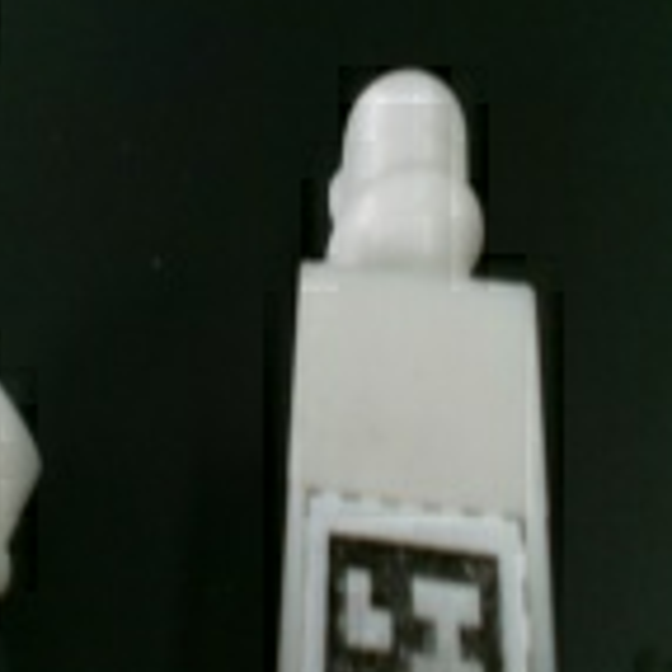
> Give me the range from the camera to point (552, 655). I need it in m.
0.085
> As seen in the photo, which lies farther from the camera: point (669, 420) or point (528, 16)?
point (528, 16)
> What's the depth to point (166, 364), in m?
0.128
